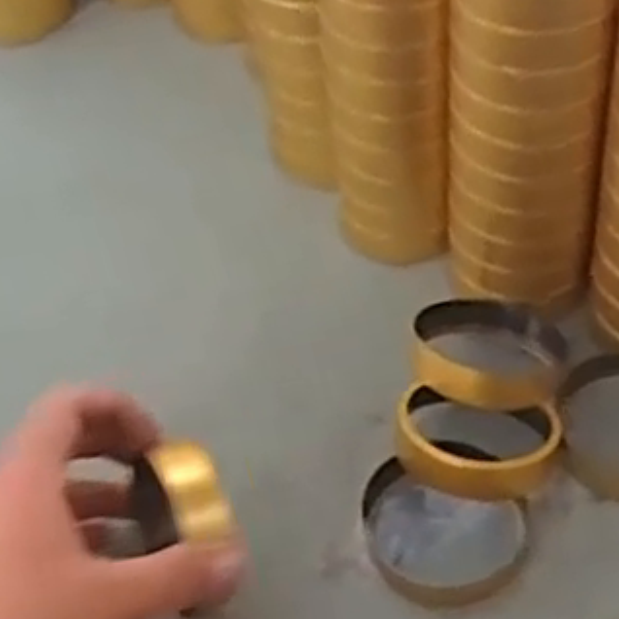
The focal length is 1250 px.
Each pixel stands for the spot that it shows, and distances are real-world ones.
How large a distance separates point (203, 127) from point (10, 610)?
1.329 ft

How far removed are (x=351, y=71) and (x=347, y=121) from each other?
1.12 inches

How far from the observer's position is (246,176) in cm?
73.2

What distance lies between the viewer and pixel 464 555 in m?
0.525

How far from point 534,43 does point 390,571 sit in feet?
0.727

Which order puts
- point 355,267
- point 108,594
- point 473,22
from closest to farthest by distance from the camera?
point 108,594 < point 473,22 < point 355,267

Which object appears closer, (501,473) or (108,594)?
(108,594)

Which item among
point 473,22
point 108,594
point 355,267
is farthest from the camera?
point 355,267

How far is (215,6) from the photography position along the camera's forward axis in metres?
0.761

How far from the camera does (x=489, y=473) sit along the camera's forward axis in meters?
0.522

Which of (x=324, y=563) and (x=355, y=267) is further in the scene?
(x=355, y=267)

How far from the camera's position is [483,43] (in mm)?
496

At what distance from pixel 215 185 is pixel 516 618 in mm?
331

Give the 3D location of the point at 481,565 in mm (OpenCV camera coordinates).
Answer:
(72, 107, 521)

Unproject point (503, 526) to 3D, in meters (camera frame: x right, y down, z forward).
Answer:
(0.083, 0.093, 0.532)

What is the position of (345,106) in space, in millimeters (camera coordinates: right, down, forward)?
(17, -94, 579)

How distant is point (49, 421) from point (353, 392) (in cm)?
17.8

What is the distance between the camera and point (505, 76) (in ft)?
1.649

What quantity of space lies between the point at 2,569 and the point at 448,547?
0.632 ft

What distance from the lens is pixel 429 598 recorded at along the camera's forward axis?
20.19 inches

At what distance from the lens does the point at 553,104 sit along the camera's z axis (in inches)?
20.04

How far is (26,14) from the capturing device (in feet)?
2.546
